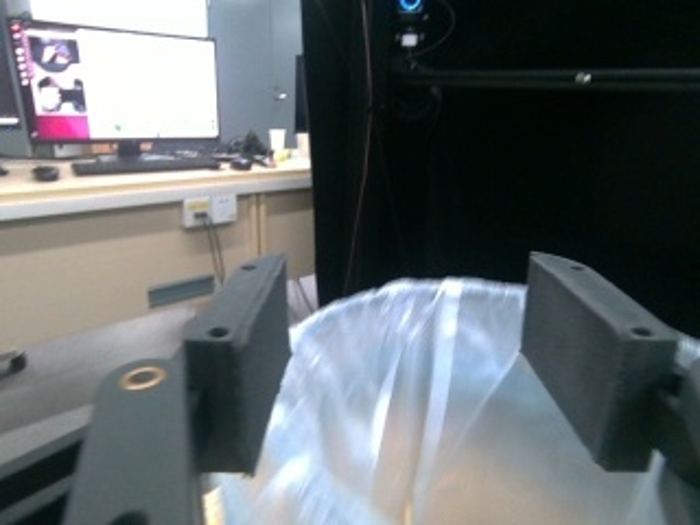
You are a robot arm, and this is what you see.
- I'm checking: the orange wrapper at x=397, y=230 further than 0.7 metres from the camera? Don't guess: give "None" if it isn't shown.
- None
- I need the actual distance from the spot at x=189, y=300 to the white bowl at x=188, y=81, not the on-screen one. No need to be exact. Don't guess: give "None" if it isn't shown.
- None
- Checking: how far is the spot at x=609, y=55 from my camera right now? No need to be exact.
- 1.0 metres
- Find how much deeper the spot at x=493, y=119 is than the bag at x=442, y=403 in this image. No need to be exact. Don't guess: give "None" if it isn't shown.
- 0.9 metres
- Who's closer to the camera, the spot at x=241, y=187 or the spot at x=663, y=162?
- the spot at x=663, y=162
